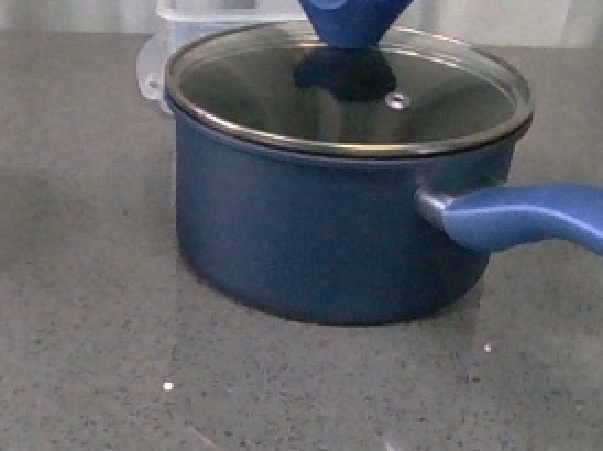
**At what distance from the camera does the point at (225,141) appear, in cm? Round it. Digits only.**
36

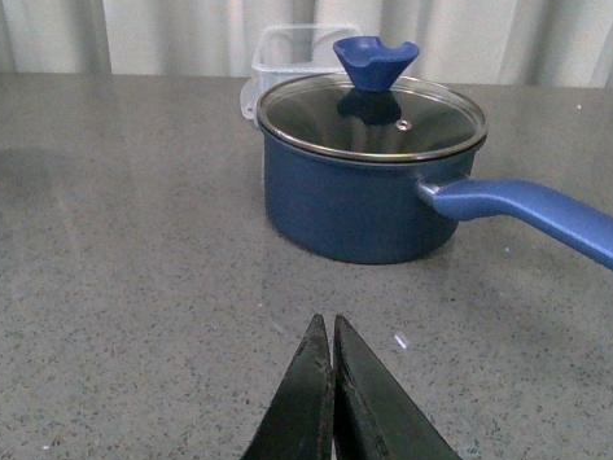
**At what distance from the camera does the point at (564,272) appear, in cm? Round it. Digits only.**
38

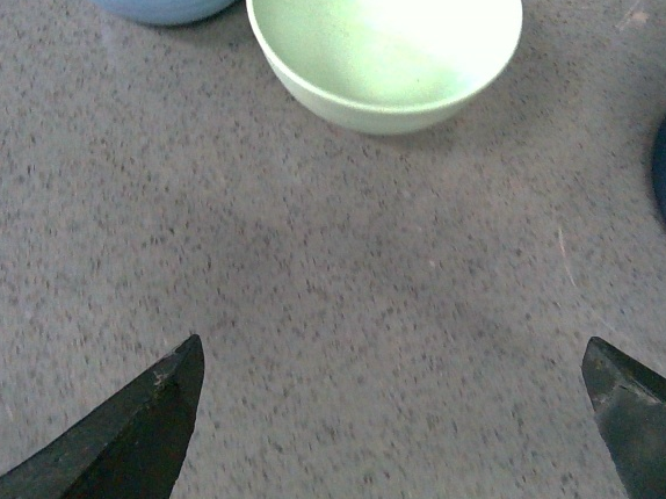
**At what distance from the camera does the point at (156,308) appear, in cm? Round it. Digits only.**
22

